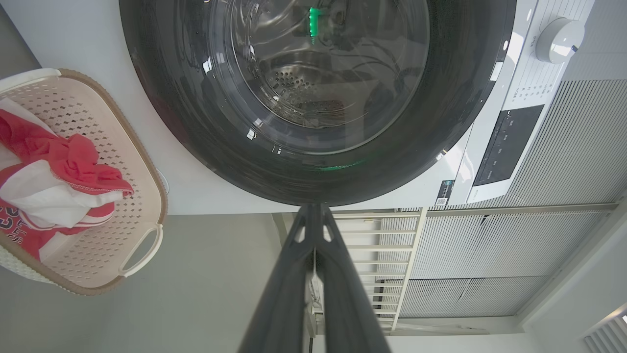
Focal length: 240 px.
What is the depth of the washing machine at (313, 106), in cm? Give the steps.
Actual span ≈ 62.7 cm
Opposite edges: (153, 106), (548, 106)
Span in pixels = 548 - 153 = 395 px
Distance = focal length × actual span / span in pixels = 240 × 62.7 / 395 = 38.1 cm
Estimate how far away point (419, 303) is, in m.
2.388
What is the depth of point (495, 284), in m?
2.126
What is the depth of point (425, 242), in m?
1.884
